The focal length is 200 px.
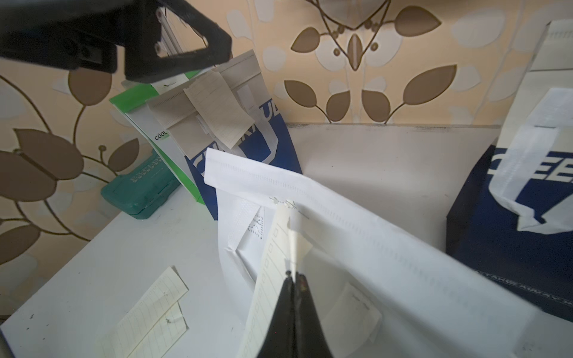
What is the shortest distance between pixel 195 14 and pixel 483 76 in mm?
576

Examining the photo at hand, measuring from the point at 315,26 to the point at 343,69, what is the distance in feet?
0.388

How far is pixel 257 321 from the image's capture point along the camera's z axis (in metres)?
0.124

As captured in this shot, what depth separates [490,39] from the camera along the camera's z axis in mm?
395

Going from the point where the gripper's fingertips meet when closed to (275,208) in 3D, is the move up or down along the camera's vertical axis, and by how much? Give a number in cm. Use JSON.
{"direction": "up", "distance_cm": 2.5}

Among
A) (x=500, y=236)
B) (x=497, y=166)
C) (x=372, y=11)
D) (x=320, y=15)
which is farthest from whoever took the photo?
(x=320, y=15)

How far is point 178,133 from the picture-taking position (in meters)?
0.279

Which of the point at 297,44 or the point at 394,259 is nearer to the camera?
the point at 394,259

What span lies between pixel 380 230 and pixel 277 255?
0.059m

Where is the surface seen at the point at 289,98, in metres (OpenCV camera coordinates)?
(-0.005, -0.220, 0.622)

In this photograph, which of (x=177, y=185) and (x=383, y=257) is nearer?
(x=383, y=257)

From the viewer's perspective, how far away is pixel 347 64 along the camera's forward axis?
508mm

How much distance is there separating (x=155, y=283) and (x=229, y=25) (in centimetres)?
60.5

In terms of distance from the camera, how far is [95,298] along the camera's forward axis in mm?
406

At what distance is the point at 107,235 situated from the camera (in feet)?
1.730

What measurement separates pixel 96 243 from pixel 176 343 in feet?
1.274

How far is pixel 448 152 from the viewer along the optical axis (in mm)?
432

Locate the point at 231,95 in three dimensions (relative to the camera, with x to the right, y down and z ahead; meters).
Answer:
(-0.100, -0.124, 0.333)

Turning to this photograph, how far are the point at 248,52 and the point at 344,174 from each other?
301 millimetres

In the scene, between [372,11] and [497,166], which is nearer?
[497,166]

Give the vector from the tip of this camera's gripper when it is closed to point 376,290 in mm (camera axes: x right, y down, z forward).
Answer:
(45, 6, 11)

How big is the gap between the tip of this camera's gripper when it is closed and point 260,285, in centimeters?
4.1

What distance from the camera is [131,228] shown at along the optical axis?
0.524 metres

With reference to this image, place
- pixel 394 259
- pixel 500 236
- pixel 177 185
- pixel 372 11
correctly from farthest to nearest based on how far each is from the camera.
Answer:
pixel 177 185
pixel 372 11
pixel 500 236
pixel 394 259

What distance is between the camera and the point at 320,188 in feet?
0.420

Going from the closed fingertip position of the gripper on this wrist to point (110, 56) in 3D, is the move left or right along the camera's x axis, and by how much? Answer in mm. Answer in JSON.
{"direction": "left", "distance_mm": 140}

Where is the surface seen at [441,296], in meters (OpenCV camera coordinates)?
(0.063, 0.048, 0.084)
